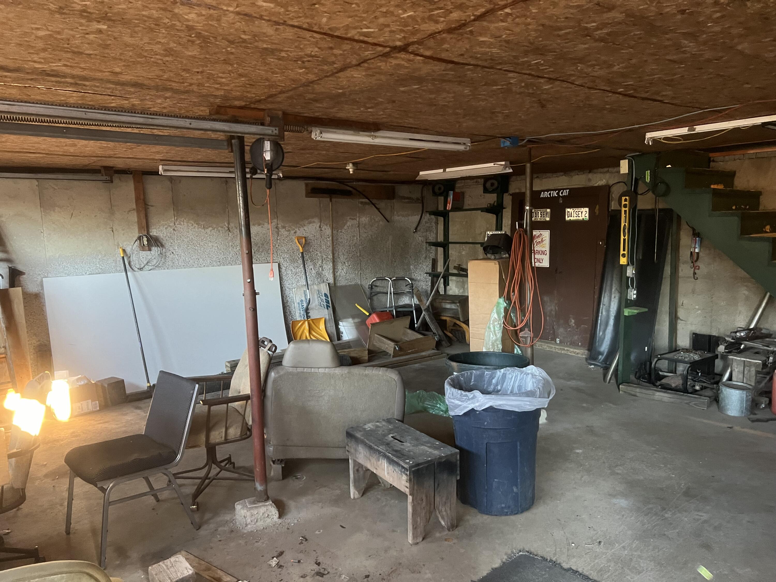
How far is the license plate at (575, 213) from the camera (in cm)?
670.6
